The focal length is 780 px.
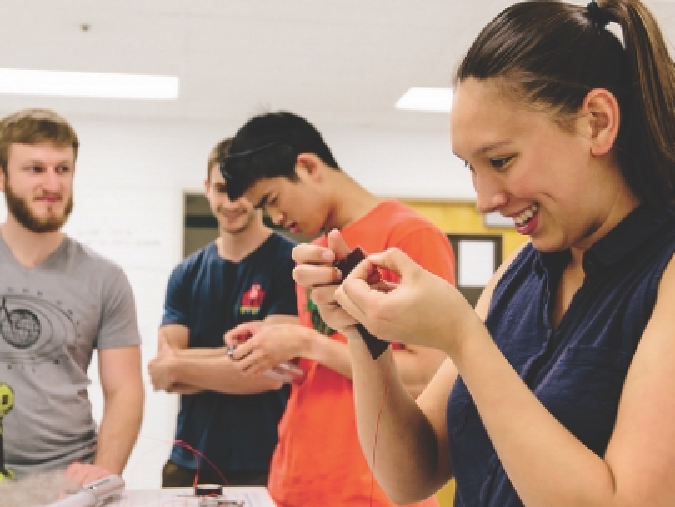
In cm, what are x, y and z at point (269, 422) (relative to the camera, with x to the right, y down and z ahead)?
(-20, 49, 228)

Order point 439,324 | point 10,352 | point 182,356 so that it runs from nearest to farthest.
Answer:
point 439,324
point 10,352
point 182,356

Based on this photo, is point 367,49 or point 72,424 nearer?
point 72,424

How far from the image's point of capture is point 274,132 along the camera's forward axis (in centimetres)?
191

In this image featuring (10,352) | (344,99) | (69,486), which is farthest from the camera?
(344,99)

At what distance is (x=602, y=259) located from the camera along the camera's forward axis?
835 mm

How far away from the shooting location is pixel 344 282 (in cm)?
93

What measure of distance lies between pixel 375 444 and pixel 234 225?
1.49 meters

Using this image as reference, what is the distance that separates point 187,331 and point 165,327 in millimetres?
68

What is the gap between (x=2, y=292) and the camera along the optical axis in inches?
73.1

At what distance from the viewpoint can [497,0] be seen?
3164 mm

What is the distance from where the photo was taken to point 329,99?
15.1ft

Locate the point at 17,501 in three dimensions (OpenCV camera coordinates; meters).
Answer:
(-0.57, 0.44, 1.38)

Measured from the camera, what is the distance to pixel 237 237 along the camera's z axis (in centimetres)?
247

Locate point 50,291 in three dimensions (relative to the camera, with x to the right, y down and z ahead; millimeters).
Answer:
(-699, 91, 1895)

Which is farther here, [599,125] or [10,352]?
[10,352]

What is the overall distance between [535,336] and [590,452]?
224mm

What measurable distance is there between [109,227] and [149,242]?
265mm

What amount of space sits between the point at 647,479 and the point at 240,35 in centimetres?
322

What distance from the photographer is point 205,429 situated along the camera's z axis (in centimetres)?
227

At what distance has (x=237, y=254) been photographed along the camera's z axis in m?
2.47

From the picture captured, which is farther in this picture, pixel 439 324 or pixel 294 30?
pixel 294 30

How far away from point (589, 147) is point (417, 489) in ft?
1.71
